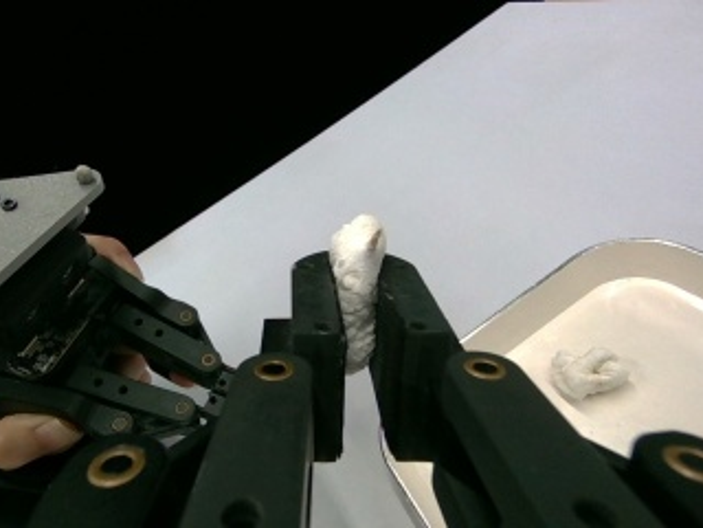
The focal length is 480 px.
- depth order the spot at pixel [225, 247] vs the tray at pixel [609, 251] - farther: The spot at pixel [225, 247]
- measured depth of the spot at pixel [545, 361]: 21 cm
- dist the tray at pixel [609, 251] to the spot at pixel [545, 361]: 6 cm
- nearest pick (the spot at pixel [62, 245], the spot at pixel [438, 69]): The spot at pixel [62, 245]
- the spot at pixel [12, 456] observed depth: 17 cm
- depth of the spot at pixel [644, 353]: 20 cm
- distance camera to the spot at pixel [93, 333]: 18 cm
